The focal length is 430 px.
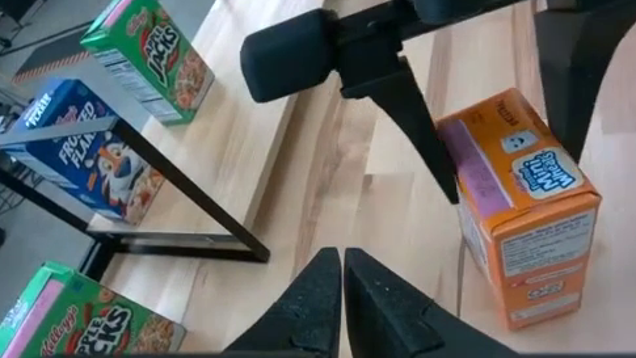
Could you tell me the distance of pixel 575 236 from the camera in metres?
0.179

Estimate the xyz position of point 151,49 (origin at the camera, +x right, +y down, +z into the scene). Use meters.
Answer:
(-0.161, -0.125, 0.406)

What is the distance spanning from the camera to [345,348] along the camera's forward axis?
291 millimetres

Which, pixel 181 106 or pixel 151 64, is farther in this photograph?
pixel 181 106

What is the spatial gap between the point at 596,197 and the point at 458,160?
0.178 ft

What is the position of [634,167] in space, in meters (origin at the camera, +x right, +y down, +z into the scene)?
(0.206, -0.008, 0.283)

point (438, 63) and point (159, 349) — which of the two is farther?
point (438, 63)

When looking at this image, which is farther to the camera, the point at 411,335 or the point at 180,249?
the point at 180,249

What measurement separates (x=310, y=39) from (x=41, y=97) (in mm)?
270

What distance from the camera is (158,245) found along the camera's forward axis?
1.404 ft

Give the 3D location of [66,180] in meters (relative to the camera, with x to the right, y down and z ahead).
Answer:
(-0.202, 0.001, 0.331)

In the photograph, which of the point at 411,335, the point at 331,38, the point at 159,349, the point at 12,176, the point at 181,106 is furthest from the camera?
the point at 181,106

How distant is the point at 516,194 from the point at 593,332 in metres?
0.127

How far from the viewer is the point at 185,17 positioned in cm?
295.1

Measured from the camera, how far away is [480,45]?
0.406 metres

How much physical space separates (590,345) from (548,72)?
0.154 m

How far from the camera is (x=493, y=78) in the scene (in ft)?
1.236

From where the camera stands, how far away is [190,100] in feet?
1.481

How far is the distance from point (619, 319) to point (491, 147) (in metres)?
0.138

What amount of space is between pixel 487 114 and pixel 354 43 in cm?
7.6

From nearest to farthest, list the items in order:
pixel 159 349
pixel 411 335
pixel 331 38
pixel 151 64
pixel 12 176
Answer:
pixel 411 335 < pixel 331 38 < pixel 159 349 < pixel 12 176 < pixel 151 64

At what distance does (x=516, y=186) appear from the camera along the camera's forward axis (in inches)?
6.88

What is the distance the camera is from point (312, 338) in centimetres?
6.1
